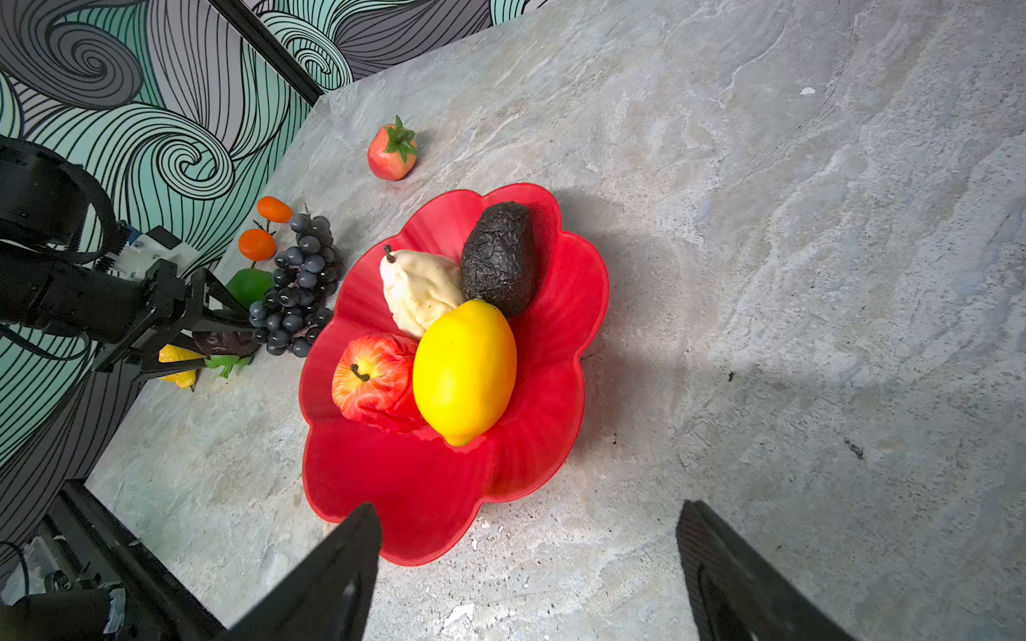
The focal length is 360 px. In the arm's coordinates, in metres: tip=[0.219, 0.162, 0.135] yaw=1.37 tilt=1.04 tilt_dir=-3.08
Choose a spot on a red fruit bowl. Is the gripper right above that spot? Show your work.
Red fruit bowl: pixel (416, 500)
Going straight down, the gripper lands at: (621, 533)
Gap right in the image ~ -0.123 m
Gap up in the image ~ 0.016 m
Image right, in the arm's axes = (cos(yaw), sin(yaw)) = (cos(1.37), sin(1.37)) = (0.199, 0.980)
Image up, in the arm's axes = (-sin(yaw), cos(yaw)) = (-0.980, 0.199)
Move = gap right * image right + gap up * image up = -0.123 * (0.199, 0.980) + 0.016 * (-0.980, 0.199) = (-0.040, -0.117) m
Goal = tip + move = (0.219, 0.162) + (-0.040, -0.117) = (0.179, 0.045) m
Length of the move = sqrt((-0.040)**2 + (-0.117)**2) = 0.124 m
Lined up (within 0.02 m)? 0.124 >= 0.02, so no
